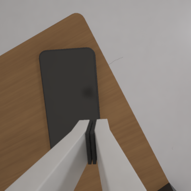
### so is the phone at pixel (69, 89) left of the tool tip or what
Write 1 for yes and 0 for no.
1

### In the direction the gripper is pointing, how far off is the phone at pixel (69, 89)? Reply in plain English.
The axial distance from the jaws to the phone at pixel (69, 89) is 8.0 centimetres.

